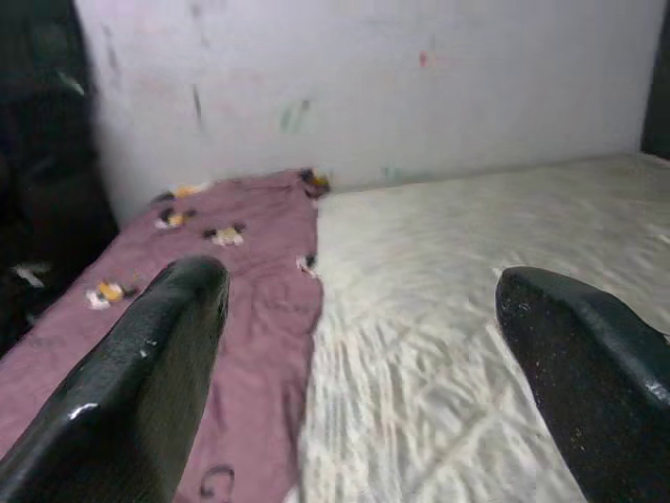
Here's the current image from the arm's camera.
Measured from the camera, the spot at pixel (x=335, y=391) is 634 millimeters away.
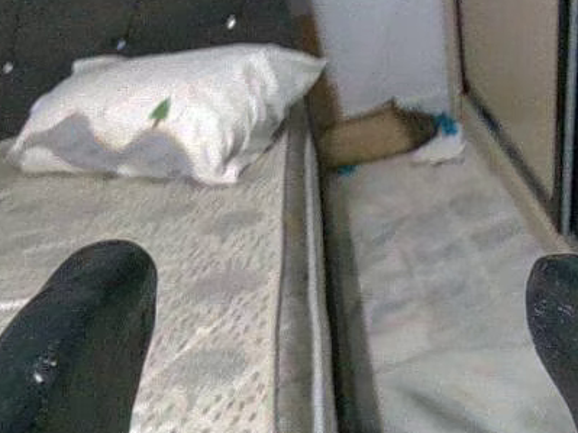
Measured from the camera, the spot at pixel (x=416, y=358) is 1111 millimeters away.
